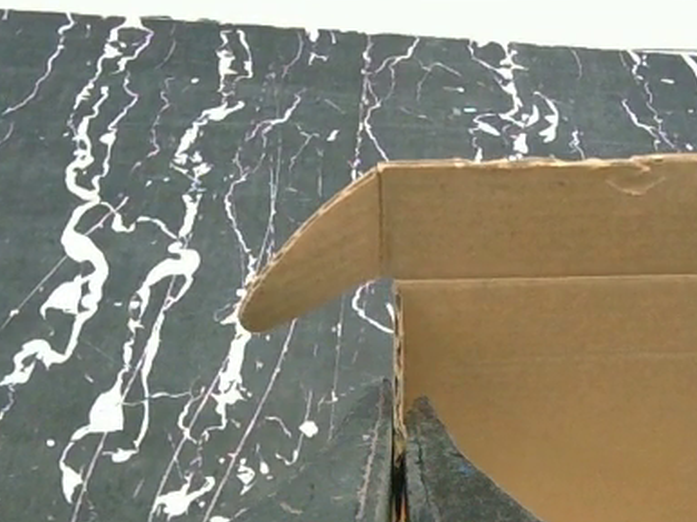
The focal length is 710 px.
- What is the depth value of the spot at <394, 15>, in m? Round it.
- Maybe 0.44m.
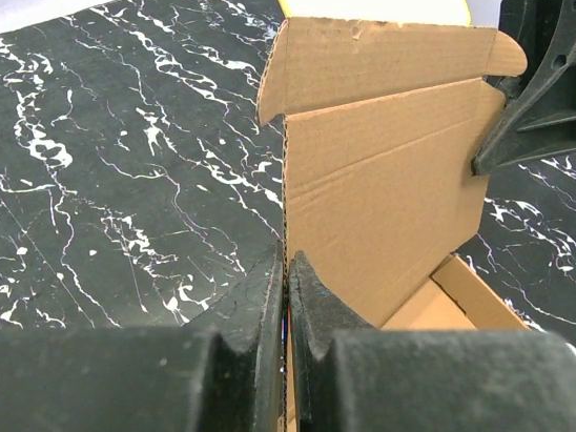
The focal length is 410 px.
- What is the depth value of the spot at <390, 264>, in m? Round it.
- Maybe 0.22m.
